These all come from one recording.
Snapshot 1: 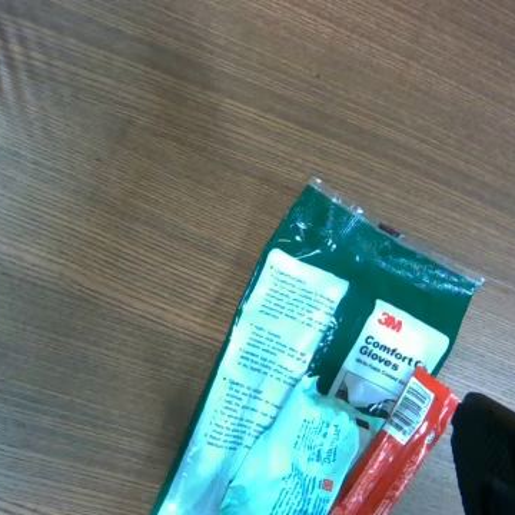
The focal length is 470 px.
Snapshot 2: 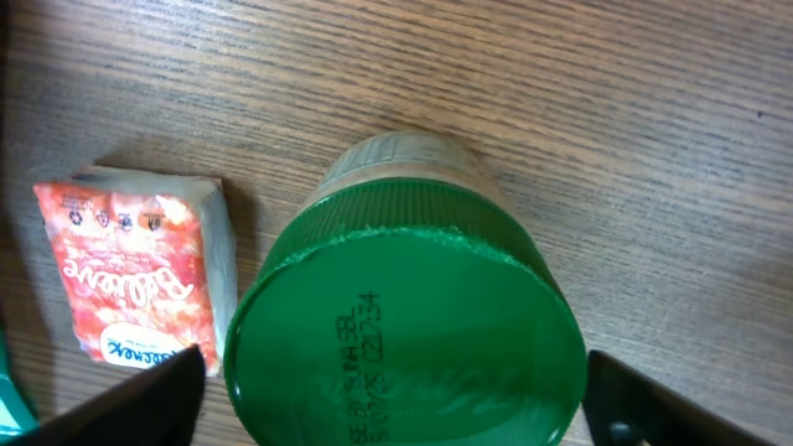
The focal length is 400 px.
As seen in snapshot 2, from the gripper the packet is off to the left.
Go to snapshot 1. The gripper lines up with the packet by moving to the right.
